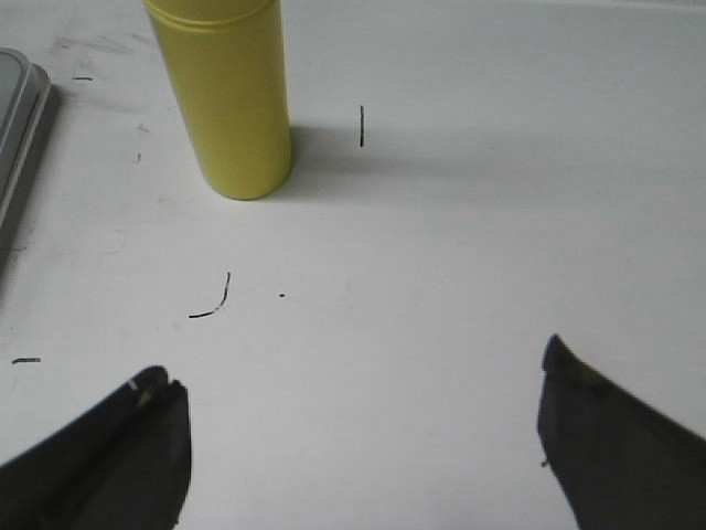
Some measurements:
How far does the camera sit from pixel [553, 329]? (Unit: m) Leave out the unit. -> 0.336
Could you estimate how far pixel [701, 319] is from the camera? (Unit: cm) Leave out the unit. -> 34.4
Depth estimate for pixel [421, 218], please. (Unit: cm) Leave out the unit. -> 36.9
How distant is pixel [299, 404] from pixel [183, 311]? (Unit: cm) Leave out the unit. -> 9.0
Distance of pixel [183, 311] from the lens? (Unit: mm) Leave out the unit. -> 329
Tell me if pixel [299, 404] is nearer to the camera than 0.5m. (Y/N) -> Y
